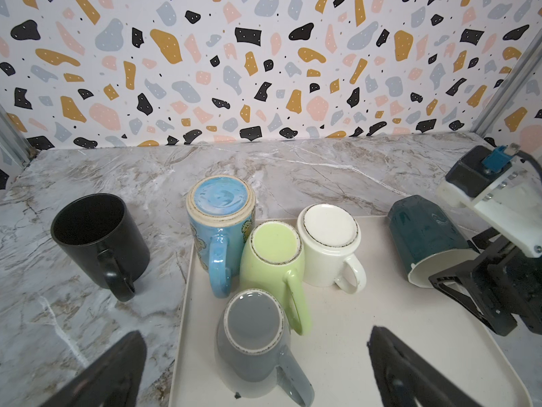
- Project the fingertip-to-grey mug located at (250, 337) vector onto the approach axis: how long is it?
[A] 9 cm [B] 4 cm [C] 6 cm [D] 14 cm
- C
